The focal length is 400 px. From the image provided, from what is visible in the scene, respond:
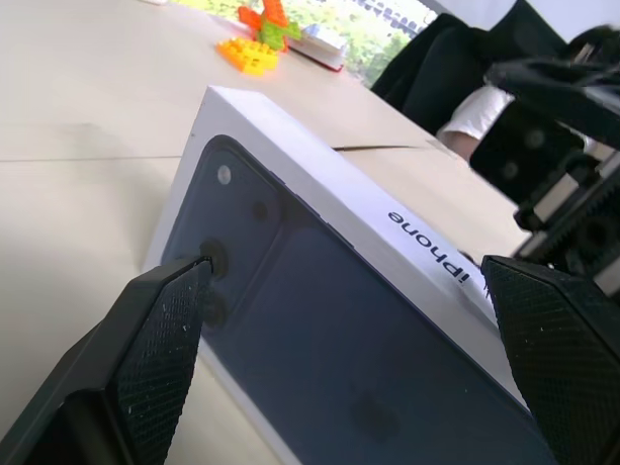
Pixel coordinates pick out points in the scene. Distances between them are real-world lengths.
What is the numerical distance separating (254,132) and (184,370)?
0.080 m

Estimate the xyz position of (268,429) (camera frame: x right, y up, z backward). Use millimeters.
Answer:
(-16, -74, -149)

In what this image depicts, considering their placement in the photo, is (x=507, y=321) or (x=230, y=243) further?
(x=230, y=243)

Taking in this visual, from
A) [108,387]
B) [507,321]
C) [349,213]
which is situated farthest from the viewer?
[349,213]

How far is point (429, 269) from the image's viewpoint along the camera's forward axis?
0.362 ft

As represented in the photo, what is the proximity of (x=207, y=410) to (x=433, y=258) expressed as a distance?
0.100m

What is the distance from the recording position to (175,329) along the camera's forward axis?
0.078m

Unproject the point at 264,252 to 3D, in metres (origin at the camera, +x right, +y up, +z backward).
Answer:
(-0.015, -0.007, -0.137)

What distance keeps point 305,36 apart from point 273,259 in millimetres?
559

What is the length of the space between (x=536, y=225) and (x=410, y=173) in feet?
1.065

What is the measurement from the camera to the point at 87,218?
19.1 centimetres

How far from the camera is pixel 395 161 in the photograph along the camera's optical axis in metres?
0.478

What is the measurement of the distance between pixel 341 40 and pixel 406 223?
62.3cm

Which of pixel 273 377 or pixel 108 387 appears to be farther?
pixel 273 377

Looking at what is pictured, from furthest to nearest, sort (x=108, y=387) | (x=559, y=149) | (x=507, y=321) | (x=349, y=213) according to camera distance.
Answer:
(x=559, y=149), (x=349, y=213), (x=507, y=321), (x=108, y=387)

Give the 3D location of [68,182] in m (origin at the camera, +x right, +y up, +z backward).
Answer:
(-0.123, 0.026, -0.202)

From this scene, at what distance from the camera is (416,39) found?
92.1 cm

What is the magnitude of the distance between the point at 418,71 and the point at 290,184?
90.5cm

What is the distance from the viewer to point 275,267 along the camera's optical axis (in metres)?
0.135

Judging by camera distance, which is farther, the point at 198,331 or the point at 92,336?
the point at 198,331

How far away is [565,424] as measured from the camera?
6.9cm

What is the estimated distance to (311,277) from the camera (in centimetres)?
12.8

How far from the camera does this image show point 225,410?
5.93 inches
